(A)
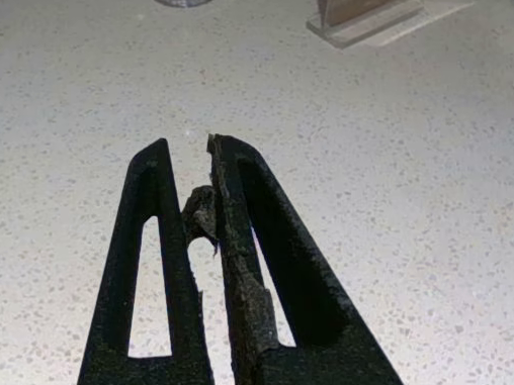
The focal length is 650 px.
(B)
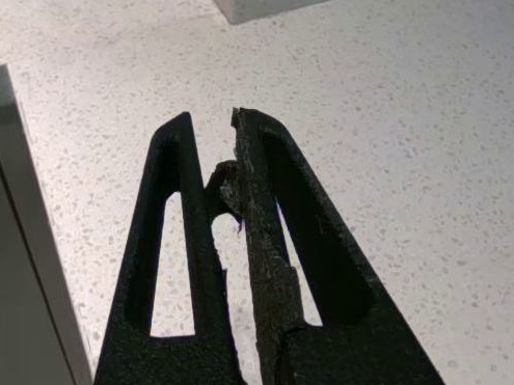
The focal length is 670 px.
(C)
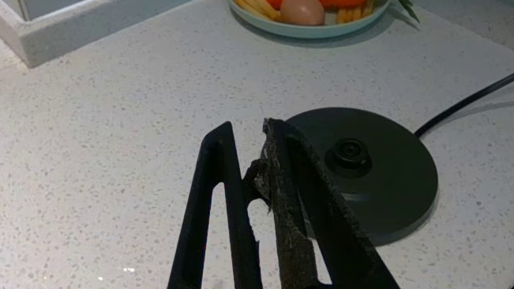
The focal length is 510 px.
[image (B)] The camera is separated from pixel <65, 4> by 0.531 metres.
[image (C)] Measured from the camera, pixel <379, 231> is 0.374 metres away.
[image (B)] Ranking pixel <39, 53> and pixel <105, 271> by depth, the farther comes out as pixel <39, 53>.
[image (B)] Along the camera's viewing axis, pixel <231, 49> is 0.498 metres out.
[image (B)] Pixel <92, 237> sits 0.381 metres from the camera.
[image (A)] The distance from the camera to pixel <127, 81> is 0.497 metres.
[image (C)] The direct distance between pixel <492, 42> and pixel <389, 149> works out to 0.228 metres.
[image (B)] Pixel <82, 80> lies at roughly 0.469 metres from the camera.
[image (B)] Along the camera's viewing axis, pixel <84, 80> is 0.469 metres out.
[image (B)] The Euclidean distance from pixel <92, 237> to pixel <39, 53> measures 0.183 metres.
